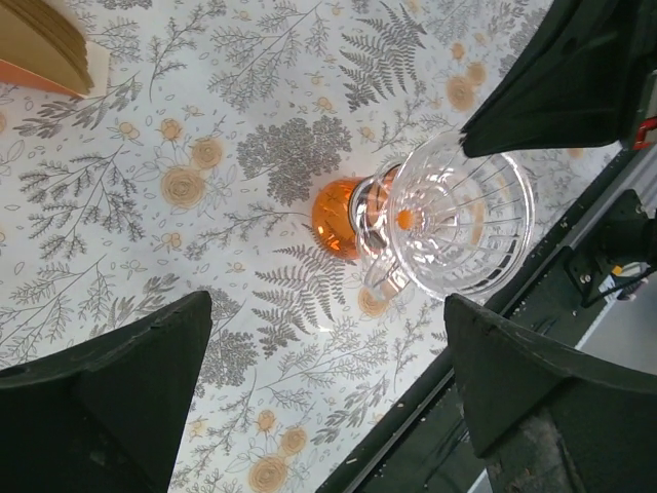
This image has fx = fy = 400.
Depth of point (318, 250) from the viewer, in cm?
43.7 cm
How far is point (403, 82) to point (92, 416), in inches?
19.3 in
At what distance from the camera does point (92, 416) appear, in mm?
77 mm
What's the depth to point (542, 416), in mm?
79 mm
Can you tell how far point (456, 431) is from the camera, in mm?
500 mm
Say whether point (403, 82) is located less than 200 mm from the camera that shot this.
No
